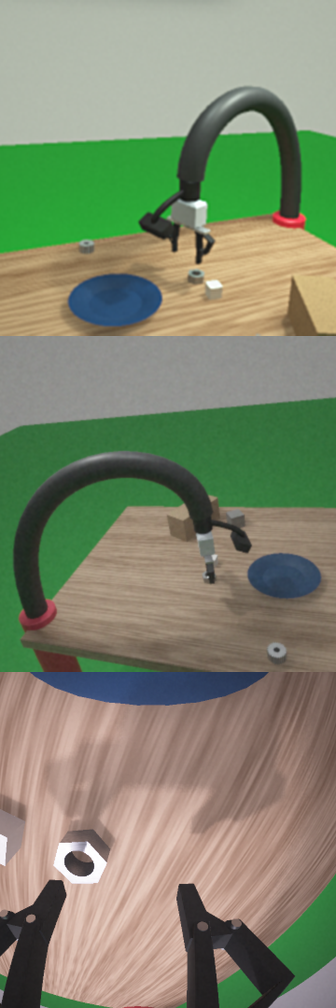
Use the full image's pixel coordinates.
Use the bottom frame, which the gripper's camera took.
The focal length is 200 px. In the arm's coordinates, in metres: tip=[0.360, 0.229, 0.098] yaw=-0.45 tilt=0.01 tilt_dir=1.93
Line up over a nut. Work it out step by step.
Nut: at (78, 866)
Spot straight below the gripper: (125, 849)
Gap right in the image ≈ -0.034 m
Gap up in the image ≈ -0.011 m
Image right, in the arm's axes = (cos(yaw), sin(yaw)) = (cos(-0.45), sin(-0.45)) = (0.900, -0.435)
Image up, in the arm's axes = (-sin(yaw), cos(yaw)) = (0.435, 0.900)
Move = gap right * image right + gap up * image up = -0.034 * (0.900, -0.435) + (-0.011) * (0.435, 0.900) = (-0.035, 0.005) m
New position = tip + move = (0.360, 0.229) + (-0.035, 0.005) = (0.325, 0.234) m
Distance to move = sqrt((-0.035)^2 + 0.005^2) = 0.035 m
Lined up already (within 0.02 m)? 0.035 >= 0.02, so no
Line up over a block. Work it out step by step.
Block: at (0, 836)
Spot straight below the gripper: (125, 849)
Gap right in the image ≈ -0.078 m
Gap up in the image ≈ 0.022 m
Image right, in the arm's axes = (cos(yaw), sin(yaw)) = (cos(-0.45), sin(-0.45)) = (0.900, -0.435)
Image up, in the arm's axes = (-sin(yaw), cos(yaw)) = (0.435, 0.900)
Move = gap right * image right + gap up * image up = -0.078 * (0.900, -0.435) + 0.022 * (0.435, 0.900) = (-0.061, 0.054) m
New position = tip + move = (0.360, 0.229) + (-0.061, 0.054) = (0.299, 0.283) m
Distance to move = sqrt((-0.061)^2 + 0.054^2) = 0.081 m
Lined up already (within 0.02 m)? 0.081 >= 0.02, so no
